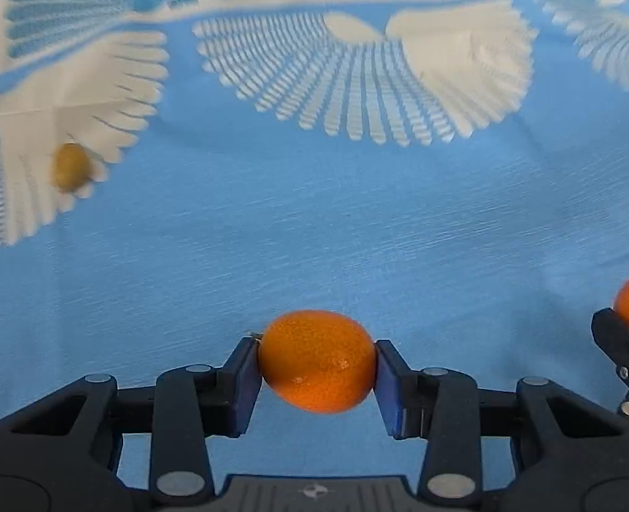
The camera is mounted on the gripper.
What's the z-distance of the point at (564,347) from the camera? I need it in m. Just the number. 0.211
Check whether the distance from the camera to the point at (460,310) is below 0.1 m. No.
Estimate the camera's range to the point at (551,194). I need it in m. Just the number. 0.253
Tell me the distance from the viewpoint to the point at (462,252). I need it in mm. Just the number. 236
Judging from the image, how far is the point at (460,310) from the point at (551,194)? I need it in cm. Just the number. 10.2
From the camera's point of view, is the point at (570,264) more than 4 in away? Yes.
